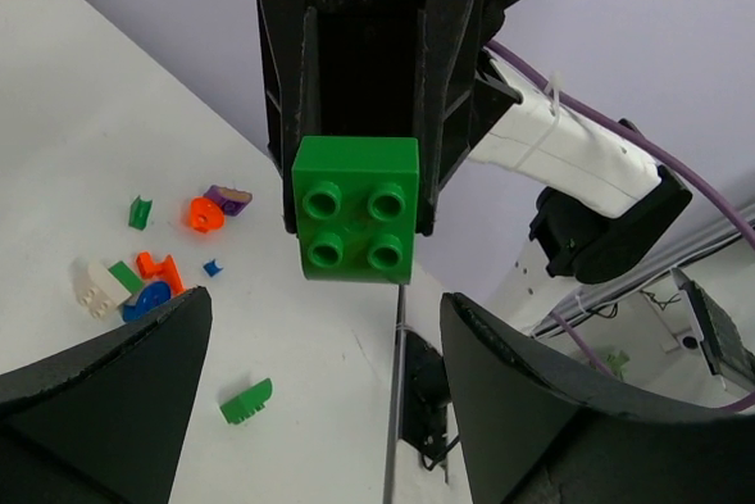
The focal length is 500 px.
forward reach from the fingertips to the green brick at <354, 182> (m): 0.008
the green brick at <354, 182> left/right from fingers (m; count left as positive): -0.009
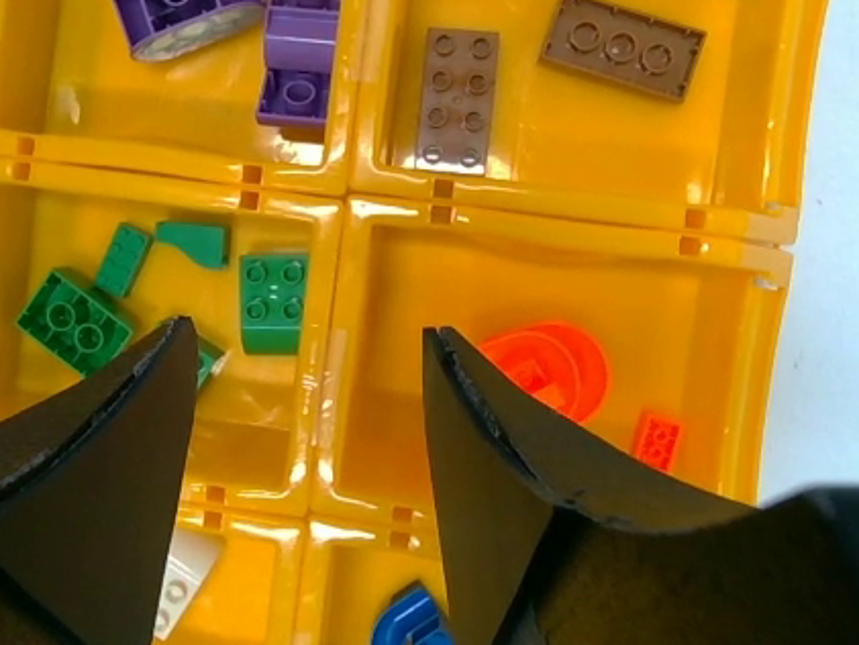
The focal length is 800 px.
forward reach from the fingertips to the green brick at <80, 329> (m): 0.116
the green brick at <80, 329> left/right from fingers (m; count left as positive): 0.111
